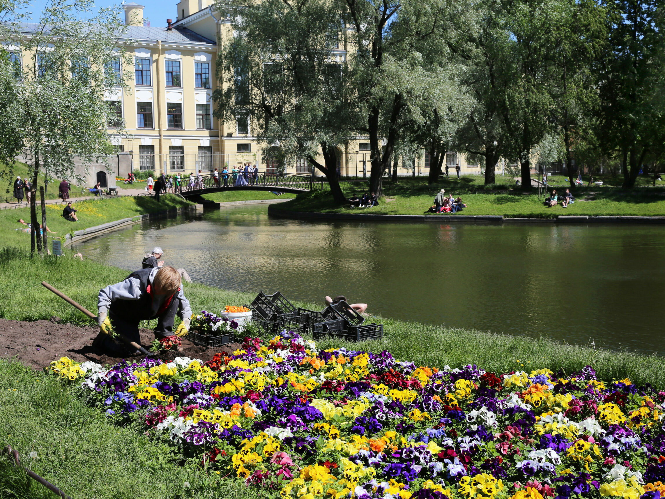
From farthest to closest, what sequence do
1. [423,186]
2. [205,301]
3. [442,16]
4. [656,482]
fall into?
1. [423,186]
2. [442,16]
3. [205,301]
4. [656,482]

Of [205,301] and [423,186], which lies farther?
[423,186]

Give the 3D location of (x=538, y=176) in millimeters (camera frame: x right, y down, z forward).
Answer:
(20180, -7133, 61880)

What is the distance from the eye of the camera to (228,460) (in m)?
4.81

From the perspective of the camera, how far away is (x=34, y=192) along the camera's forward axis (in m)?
15.2

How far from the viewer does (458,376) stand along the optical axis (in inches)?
265

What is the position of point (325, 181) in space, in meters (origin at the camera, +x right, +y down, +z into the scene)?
(-0.60, -5.45, 50.59)

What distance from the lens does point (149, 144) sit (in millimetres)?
62764

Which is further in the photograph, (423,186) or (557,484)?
(423,186)

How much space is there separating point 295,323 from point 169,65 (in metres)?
59.4

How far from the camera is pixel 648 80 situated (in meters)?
37.7

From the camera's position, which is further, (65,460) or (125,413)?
(125,413)

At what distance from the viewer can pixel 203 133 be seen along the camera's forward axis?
213ft

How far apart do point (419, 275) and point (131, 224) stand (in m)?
22.3

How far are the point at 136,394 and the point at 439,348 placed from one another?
4.02 metres

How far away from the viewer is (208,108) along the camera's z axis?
65.3 meters

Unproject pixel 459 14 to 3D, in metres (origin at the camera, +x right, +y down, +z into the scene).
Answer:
(7.03, -13.04, 35.06)

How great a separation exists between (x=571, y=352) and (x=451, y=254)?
1261 centimetres

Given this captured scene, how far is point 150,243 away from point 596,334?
18290 millimetres

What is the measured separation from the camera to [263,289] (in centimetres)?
1461

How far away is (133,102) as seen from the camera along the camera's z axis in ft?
203

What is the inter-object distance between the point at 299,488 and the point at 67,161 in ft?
40.3

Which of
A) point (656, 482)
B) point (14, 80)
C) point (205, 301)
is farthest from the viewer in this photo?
point (14, 80)
